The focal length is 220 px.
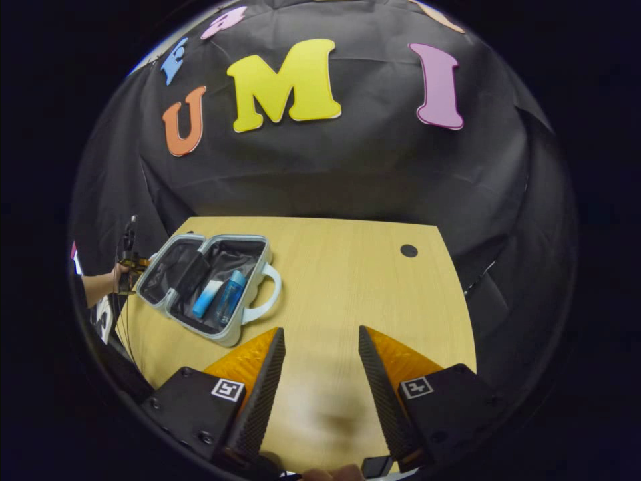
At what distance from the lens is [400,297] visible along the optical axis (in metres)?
0.43

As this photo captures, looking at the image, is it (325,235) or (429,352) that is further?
(325,235)

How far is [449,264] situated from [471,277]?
461 millimetres

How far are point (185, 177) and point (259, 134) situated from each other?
0.45 meters

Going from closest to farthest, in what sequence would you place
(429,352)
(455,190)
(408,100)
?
(429,352) < (408,100) < (455,190)

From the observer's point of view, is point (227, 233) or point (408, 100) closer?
point (408, 100)

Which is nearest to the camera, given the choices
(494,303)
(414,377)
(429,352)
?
(414,377)

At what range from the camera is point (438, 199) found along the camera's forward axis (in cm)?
57.3

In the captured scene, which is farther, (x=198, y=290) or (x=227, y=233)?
(x=227, y=233)

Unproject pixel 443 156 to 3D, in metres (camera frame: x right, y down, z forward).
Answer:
(0.349, -0.272, 0.474)

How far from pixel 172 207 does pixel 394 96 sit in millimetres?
1127

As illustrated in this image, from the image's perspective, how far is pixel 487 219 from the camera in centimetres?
56.5

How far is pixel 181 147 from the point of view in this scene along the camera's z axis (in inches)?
25.46

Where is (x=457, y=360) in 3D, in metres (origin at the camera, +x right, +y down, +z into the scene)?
(0.273, 0.270, 0.281)

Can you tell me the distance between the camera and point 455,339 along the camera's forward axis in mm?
323

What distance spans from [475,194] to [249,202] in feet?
2.64

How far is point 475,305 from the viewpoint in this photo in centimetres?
81.9

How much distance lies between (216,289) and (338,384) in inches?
14.55

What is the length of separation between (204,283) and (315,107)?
62.1 cm

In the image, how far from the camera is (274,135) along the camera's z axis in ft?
1.79

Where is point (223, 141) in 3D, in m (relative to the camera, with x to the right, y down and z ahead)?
(-0.341, -0.392, 0.599)

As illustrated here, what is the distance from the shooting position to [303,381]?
0.962 ft

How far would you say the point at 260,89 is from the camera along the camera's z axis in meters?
0.44
